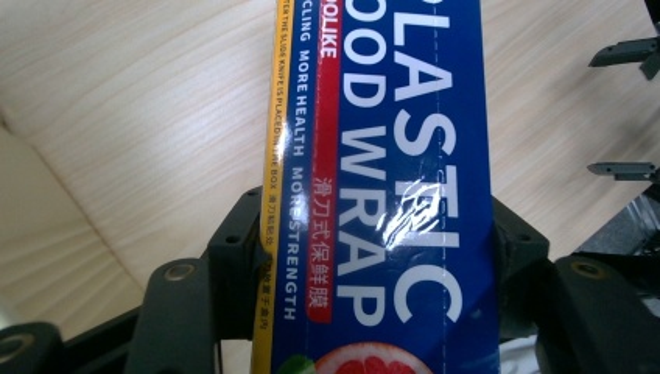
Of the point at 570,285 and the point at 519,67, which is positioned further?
the point at 519,67

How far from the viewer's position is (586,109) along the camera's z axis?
34.5 centimetres

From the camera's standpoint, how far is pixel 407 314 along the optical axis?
0.075 meters

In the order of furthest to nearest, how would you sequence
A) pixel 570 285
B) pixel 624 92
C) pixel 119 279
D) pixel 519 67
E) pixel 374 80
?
pixel 624 92
pixel 519 67
pixel 119 279
pixel 374 80
pixel 570 285

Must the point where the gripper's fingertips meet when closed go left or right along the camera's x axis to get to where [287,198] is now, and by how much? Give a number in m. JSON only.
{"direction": "left", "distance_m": 0.021}

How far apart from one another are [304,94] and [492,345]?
7.4cm

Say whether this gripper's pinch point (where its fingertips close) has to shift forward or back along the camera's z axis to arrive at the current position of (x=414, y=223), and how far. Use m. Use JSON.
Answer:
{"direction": "back", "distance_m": 0.032}

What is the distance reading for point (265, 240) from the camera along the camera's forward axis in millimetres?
79

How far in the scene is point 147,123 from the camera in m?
0.246

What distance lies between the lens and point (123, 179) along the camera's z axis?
9.62 inches

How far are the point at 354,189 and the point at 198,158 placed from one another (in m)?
0.206

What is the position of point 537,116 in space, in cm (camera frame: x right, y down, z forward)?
(20.7, -6.9, 33.1)

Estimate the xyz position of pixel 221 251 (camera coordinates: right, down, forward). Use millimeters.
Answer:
(-23, 14, 72)

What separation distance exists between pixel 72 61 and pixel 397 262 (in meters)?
0.267

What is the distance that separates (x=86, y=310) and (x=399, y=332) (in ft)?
0.584

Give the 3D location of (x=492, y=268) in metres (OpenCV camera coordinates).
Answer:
(0.038, 0.019, 0.078)

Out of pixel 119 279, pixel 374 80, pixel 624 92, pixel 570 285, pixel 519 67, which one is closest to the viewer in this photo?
pixel 570 285

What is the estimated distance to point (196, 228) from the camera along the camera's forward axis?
10.25 inches

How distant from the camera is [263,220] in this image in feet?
0.262

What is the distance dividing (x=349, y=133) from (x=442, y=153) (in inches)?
0.94

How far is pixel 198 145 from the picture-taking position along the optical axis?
0.840 feet

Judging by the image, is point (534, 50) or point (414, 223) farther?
point (534, 50)

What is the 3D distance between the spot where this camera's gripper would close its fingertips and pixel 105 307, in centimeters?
17.3

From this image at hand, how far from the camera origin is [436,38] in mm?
91

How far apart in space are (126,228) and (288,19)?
222 millimetres

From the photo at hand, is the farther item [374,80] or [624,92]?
[624,92]

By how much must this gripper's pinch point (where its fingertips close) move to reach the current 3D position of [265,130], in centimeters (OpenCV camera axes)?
(-6.1, -5.1, 15.5)
